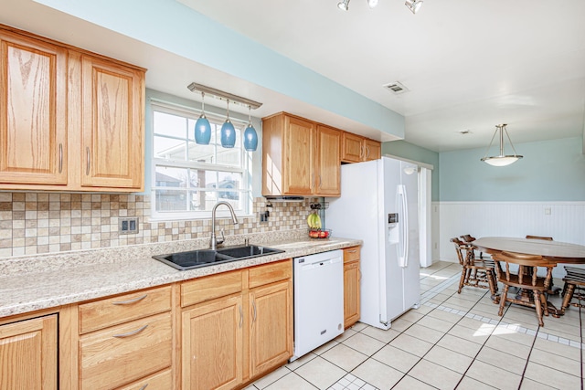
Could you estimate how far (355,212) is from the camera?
3.04 metres

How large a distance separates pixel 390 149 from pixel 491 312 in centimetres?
265

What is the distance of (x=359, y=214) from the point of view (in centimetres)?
300

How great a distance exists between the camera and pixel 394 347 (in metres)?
2.47

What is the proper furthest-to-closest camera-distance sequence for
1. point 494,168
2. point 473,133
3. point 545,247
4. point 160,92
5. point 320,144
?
point 494,168 → point 473,133 → point 545,247 → point 320,144 → point 160,92

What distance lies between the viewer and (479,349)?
8.05ft

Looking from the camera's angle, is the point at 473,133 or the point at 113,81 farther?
the point at 473,133

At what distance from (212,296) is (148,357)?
0.44 m

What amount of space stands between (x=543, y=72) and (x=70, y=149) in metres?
3.59

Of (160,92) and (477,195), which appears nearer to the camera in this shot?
(160,92)

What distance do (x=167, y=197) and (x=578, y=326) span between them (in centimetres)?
425

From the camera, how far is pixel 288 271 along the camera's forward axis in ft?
7.24

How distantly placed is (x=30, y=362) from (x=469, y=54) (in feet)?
10.6

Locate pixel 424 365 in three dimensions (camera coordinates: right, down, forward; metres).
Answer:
(1.05, 1.36, 2.20)

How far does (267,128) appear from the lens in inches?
109

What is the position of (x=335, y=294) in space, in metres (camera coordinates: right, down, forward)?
(0.39, 0.91, 2.53)

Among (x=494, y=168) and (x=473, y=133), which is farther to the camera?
(x=494, y=168)

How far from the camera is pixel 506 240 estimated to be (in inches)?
163

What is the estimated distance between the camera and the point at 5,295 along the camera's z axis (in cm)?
121

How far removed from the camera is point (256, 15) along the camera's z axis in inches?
66.9

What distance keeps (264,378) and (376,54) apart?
2599mm

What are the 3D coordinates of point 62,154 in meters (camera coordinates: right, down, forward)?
(-1.22, -0.21, 1.47)

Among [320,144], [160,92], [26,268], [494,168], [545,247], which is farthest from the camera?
[494,168]
